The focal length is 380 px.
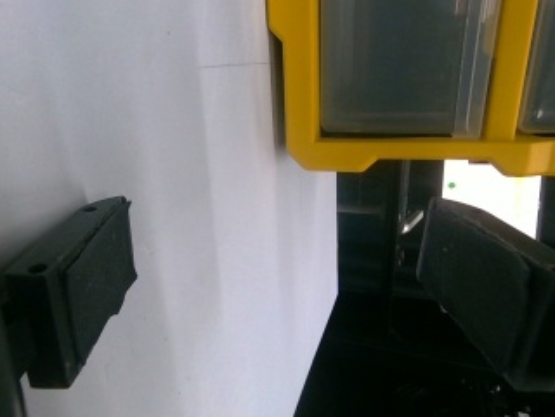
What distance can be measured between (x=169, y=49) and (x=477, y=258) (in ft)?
0.348

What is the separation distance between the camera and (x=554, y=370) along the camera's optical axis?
7.0 centimetres

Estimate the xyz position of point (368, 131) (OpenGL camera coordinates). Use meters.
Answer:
(0.049, 0.042, -0.210)

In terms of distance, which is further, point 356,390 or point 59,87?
point 356,390

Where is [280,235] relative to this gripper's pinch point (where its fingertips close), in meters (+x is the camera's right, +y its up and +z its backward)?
(0.002, -0.011, -0.137)

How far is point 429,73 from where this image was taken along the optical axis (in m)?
0.191

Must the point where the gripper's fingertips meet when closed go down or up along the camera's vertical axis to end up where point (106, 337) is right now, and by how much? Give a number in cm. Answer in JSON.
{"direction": "down", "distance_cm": 3.0}

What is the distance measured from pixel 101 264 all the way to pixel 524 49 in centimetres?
19.6

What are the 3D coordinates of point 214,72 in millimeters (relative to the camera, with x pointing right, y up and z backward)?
(-26, 55, -151)

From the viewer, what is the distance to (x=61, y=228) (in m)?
0.073

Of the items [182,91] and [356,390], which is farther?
[356,390]

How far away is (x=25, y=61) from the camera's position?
0.243ft

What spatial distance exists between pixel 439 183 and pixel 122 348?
1.550 meters

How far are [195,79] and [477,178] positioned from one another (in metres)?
1.512

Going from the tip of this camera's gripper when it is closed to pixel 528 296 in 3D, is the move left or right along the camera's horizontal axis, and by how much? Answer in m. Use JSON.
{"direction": "right", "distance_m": 0.045}

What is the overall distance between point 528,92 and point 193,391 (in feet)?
0.659

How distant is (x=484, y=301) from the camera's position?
0.260 feet

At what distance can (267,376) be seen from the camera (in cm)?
24.6

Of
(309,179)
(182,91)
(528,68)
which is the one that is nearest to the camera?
(182,91)

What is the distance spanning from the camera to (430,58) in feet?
0.617

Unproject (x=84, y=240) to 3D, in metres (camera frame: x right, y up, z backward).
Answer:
(-0.035, -0.006, -0.065)

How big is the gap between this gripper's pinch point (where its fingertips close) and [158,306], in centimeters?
5.0

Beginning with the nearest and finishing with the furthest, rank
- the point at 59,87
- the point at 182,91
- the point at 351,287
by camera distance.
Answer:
1. the point at 59,87
2. the point at 182,91
3. the point at 351,287

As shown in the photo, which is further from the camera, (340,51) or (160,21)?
(340,51)

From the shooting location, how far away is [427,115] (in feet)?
0.646

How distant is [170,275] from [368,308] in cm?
125.0

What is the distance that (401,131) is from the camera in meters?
0.204
